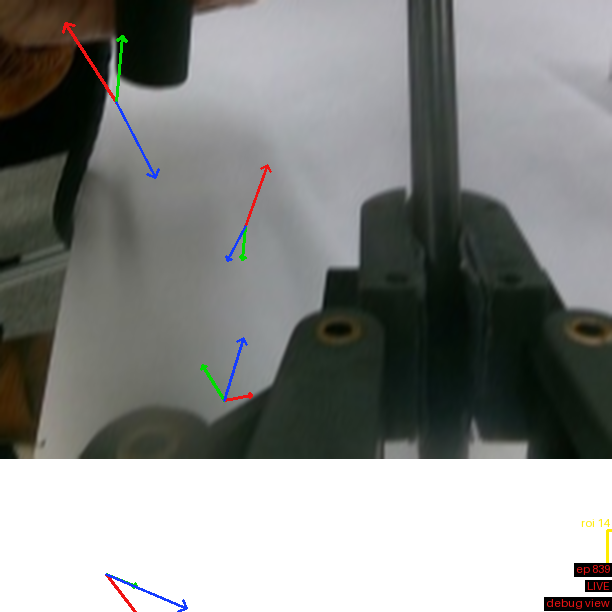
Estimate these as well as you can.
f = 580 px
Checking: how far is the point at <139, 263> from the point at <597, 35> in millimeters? 303 millimeters
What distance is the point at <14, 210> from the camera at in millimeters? 1586 millimeters
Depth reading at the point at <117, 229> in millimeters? 289 millimeters
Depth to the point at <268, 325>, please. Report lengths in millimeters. 222 millimeters
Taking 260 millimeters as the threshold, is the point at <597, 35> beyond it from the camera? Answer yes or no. yes
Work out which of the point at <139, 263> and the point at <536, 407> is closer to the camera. the point at <536, 407>
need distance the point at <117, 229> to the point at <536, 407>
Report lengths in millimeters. 248 millimeters
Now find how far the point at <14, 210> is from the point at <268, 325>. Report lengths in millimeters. 1550 millimeters
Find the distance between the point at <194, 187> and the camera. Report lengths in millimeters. 303 millimeters
